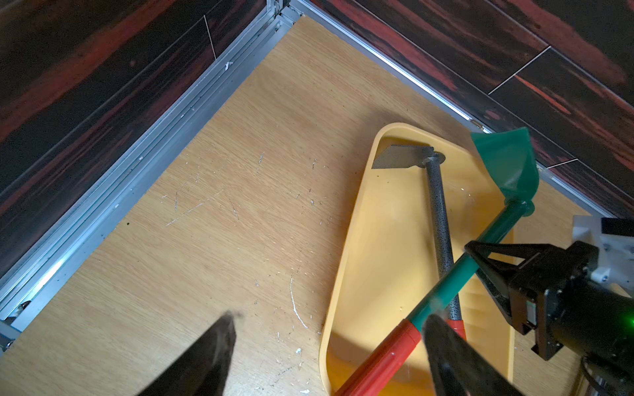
What is the two-direction offset between the gripper axis and the red grip at pixel 379,367, in cm? No need to be exact. Leave out the unit. Positive means right and up. Answer: (+6, -15)
What's the approach distance from the fingertips to the red grip at pixel 379,367, in cm? No need to be exact. Leave out the unit. Answer: 6
